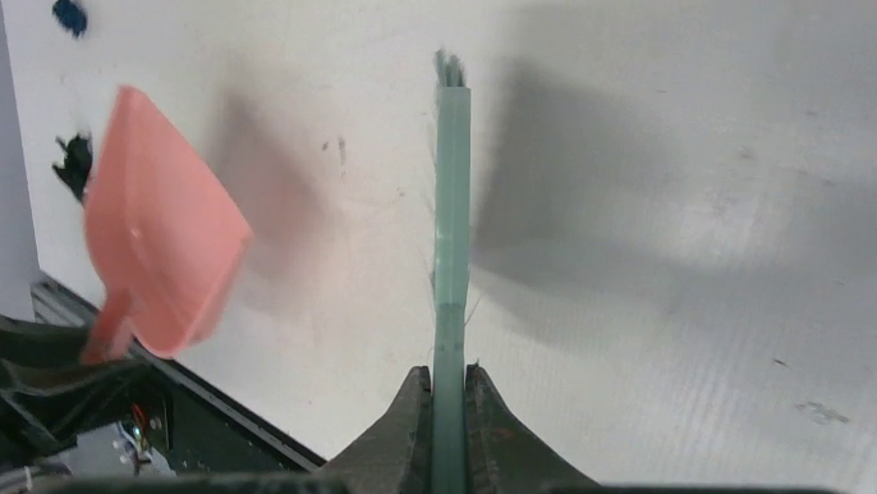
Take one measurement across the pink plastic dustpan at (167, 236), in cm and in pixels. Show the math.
Physical size ≈ 15.6 cm
Endpoints: (166, 357), (168, 121)
Size in pixels = √((168 − 166)² + (357 − 121)²) = 236 px
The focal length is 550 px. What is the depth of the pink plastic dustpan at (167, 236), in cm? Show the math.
Distance = focal length × physical size ÷ size in pixels = 550 × 15.6 ÷ 236 = 36.4 cm
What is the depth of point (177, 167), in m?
0.365
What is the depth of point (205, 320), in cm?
37.3
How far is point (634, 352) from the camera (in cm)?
25.8
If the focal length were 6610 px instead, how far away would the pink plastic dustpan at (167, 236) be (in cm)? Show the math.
Distance = focal length × physical size ÷ size in pixels = 6610 × 15.6 ÷ 236 = 436.9 cm
